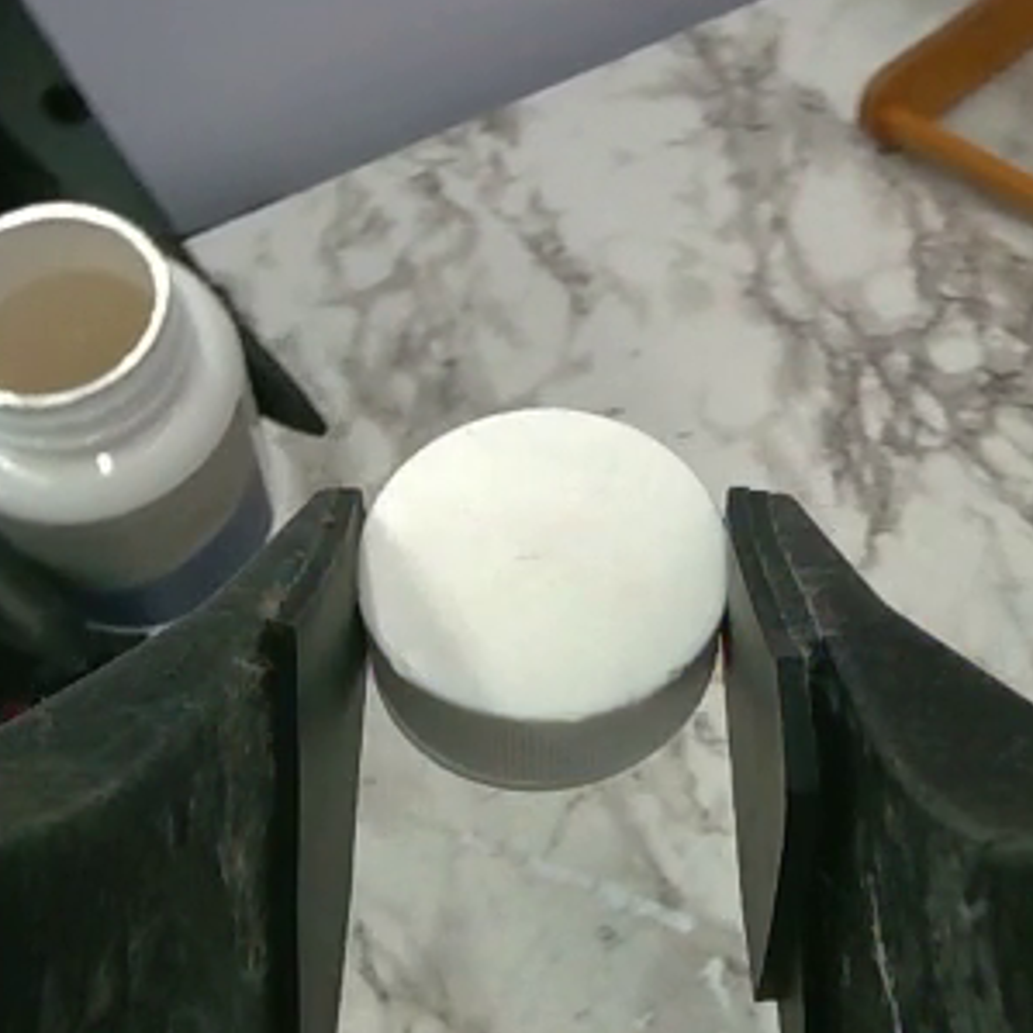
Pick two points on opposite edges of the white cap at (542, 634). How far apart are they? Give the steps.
True size ~ 4.0 cm
Opposite edges: (542, 409), (542, 785)
Apparent size = 785 - 409 = 376 px
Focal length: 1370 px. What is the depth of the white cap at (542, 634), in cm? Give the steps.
Distance = focal length * true size / apparent size = 1370 * 4.0 / 376 = 14.6 cm
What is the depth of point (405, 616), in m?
0.133
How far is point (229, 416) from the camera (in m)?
0.220
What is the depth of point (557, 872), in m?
0.458
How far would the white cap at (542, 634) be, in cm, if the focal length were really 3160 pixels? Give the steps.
Distance = focal length * true size / apparent size = 3160 * 4.0 / 376 = 33.6 cm
